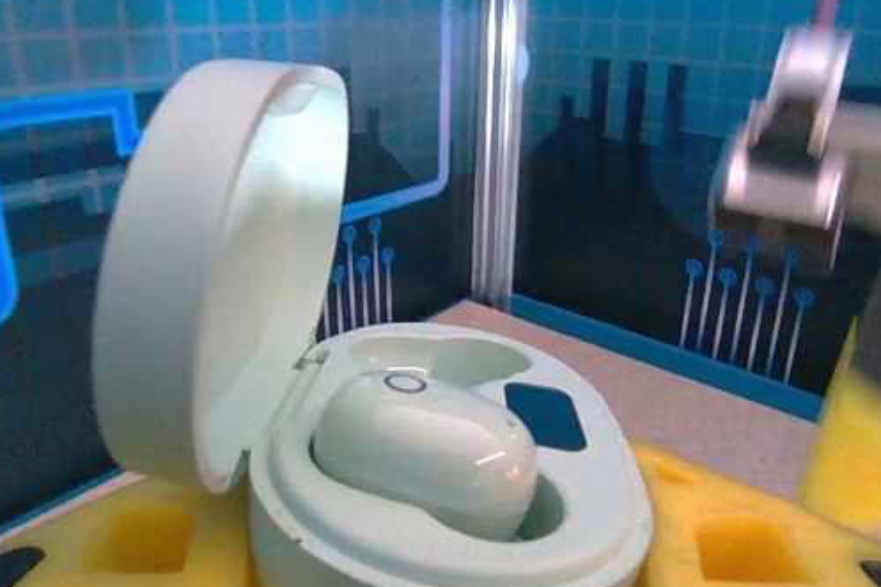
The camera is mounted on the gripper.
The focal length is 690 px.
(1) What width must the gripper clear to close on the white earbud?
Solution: 12 mm
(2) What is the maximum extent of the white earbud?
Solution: 21 mm
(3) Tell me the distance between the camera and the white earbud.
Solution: 59 mm
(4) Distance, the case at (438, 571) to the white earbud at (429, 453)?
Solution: 10 mm
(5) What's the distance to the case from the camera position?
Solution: 51 mm
